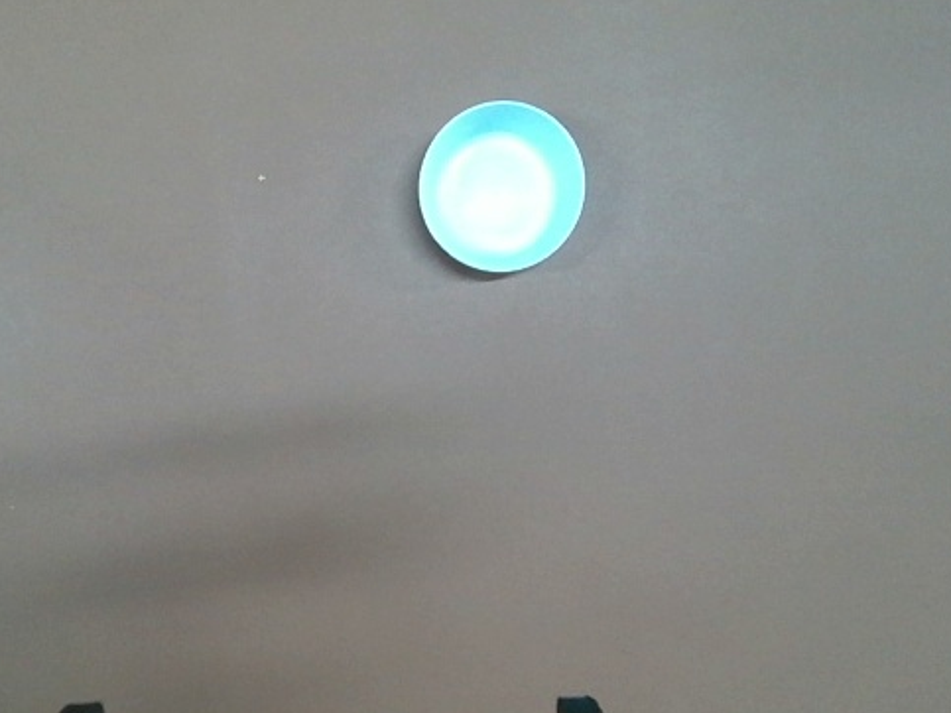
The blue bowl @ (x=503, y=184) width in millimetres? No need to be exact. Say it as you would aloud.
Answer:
one hundred twenty-three millimetres
